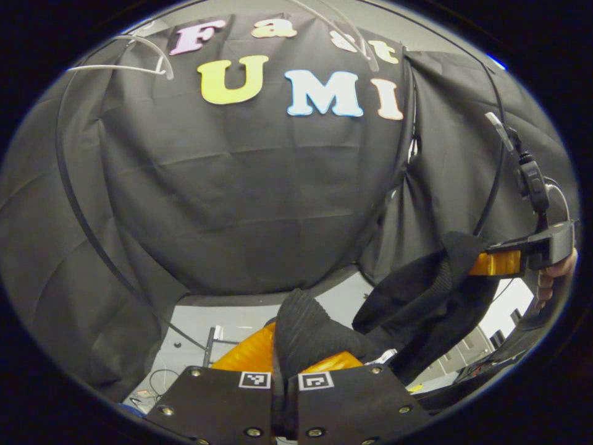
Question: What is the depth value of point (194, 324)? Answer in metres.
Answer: Point (194, 324) sits about 0.868 metres away.

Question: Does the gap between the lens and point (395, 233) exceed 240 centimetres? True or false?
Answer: False.

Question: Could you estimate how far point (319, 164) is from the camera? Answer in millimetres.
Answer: 839 millimetres or so.

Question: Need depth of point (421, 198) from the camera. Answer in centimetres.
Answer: It's roughly 90.8 centimetres from the lens.

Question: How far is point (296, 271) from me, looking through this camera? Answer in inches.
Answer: 42.9 inches from the camera.

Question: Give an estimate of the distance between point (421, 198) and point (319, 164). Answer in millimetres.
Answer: It's about 594 millimetres.

